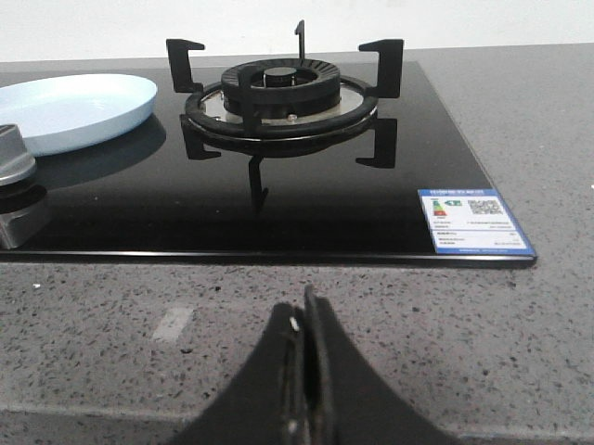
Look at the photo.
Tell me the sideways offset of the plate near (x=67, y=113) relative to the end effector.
Something like 22 cm left.

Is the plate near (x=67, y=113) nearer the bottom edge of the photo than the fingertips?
No.

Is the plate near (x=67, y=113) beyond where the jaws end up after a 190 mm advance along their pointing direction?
yes

